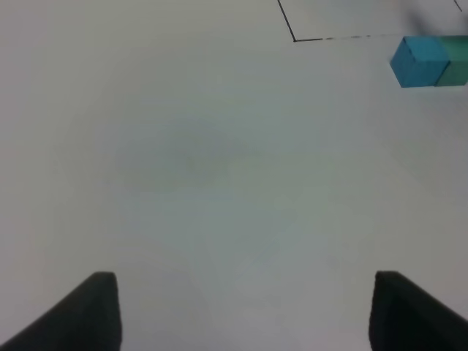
Ignoring left-right and up-down, how far ahead of the fingers along the gripper's pointing direction is the loose blue cube at (420, 61)? Answer in a sentence.

The forward offset of the loose blue cube at (420, 61) from the gripper's fingertips along the gripper's pointing direction is 345 mm.

Should the TCP slide left or right to align with the loose blue cube at (420, 61)? Answer in a sentence.

The side of the gripper that the loose blue cube at (420, 61) is on is the right.

